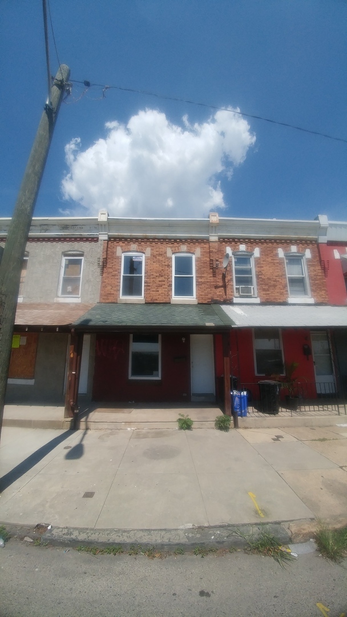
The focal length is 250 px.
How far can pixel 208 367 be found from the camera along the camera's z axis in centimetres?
985

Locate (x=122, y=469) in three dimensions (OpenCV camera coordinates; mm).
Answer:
(-981, 3119, 4949)

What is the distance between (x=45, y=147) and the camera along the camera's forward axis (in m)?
5.03

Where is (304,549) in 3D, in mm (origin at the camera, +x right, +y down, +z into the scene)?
(1617, 2969, 3146)

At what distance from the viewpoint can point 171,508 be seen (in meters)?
3.80

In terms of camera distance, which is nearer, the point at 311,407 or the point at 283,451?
the point at 283,451

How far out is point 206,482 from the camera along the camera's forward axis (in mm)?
4492

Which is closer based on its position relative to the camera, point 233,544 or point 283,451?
point 233,544

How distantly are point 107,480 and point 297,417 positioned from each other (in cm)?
569

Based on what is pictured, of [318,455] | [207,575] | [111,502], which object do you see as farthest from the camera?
[318,455]

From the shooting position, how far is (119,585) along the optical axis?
2.66m

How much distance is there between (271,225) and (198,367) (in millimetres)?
6657

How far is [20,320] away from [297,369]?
10038mm

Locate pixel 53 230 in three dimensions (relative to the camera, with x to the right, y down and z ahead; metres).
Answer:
(-5.02, -3.27, 10.70)

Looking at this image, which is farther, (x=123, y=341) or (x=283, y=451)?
(x=123, y=341)

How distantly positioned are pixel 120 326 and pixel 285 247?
7.73m

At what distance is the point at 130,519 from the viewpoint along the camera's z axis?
3562 mm

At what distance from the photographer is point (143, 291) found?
33.1 feet

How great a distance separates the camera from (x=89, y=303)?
9992mm

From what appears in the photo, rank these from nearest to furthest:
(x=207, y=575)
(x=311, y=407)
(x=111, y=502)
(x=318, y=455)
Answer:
(x=207, y=575) < (x=111, y=502) < (x=318, y=455) < (x=311, y=407)

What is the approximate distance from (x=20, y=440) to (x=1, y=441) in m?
0.43

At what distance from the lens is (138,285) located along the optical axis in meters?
10.3

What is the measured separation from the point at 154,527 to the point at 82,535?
936 mm
